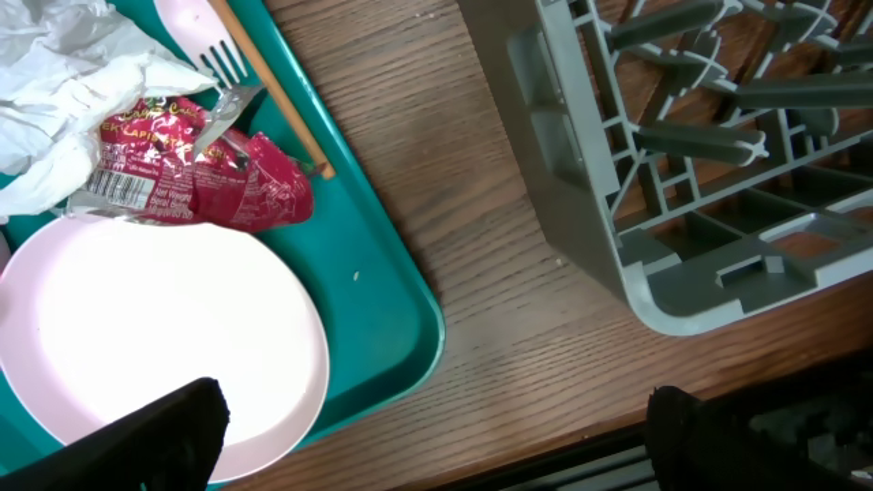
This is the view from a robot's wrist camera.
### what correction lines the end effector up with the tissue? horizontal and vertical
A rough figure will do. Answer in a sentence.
You'd go 15 centimetres left and 6 centimetres up.

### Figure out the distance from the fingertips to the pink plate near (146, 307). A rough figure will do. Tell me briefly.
Estimated at 24 centimetres.

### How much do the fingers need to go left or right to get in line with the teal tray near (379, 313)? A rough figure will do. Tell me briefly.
Should be 4 centimetres left.

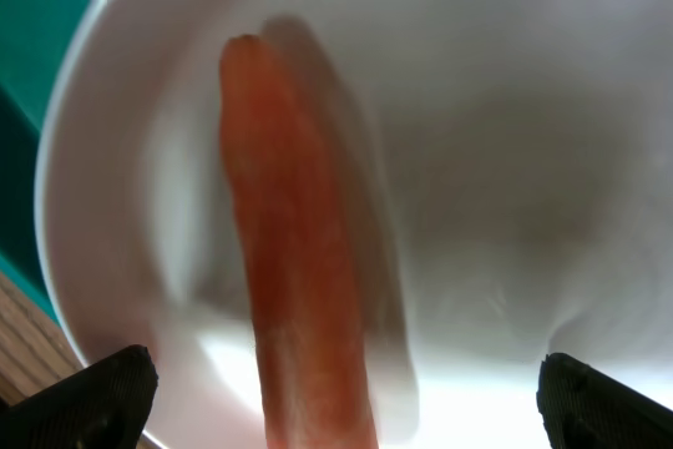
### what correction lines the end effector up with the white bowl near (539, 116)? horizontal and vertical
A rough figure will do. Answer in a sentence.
You'd go 3 centimetres right and 6 centimetres up.

